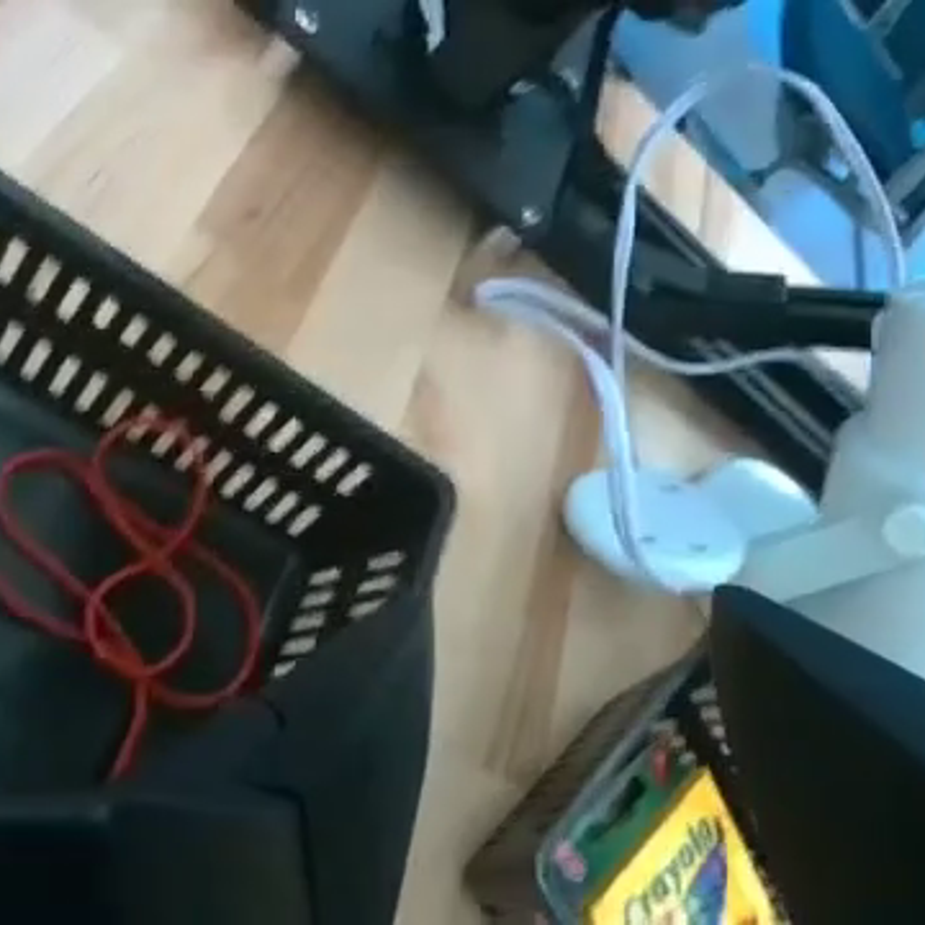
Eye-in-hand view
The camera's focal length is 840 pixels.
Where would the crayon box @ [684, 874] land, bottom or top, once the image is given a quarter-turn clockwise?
bottom
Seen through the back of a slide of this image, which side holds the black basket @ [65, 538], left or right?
right
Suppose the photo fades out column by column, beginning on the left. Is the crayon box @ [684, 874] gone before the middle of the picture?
no
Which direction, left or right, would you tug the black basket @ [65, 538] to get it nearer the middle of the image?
right
